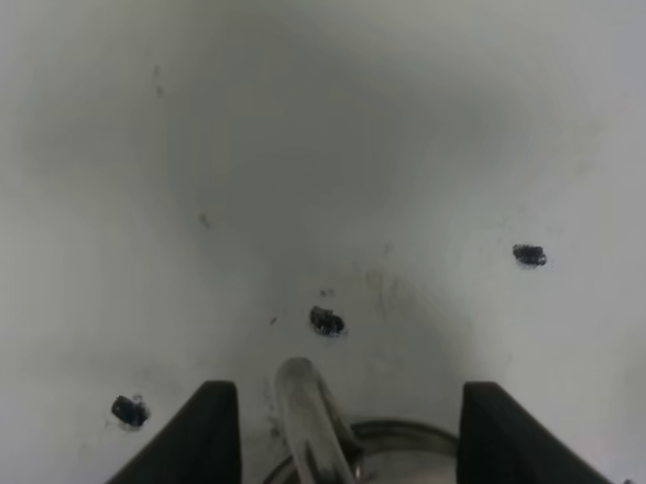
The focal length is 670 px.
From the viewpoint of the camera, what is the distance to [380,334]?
21.1cm

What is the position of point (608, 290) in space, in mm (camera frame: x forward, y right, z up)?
(215, 92, -16)

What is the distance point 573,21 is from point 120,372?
18.2cm

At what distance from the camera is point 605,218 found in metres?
0.215

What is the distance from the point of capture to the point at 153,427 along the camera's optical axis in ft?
0.678

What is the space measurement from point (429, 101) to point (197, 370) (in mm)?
112

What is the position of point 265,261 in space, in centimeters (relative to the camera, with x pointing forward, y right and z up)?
(21.0, -1.8, -0.6)

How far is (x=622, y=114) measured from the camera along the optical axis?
0.217 meters

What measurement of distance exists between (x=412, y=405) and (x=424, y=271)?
4.2 centimetres

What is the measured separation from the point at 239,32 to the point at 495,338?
0.415 ft

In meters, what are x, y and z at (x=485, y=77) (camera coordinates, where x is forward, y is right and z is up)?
(0.215, 0.052, 0.053)

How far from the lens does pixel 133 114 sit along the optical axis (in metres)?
0.210

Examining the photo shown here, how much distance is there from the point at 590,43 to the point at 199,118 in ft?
0.420

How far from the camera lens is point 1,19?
0.686 ft

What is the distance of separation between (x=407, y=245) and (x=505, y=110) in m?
0.054

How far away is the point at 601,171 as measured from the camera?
0.709 feet

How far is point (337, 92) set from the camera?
21.3 cm

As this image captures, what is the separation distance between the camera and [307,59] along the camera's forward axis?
21.3 centimetres
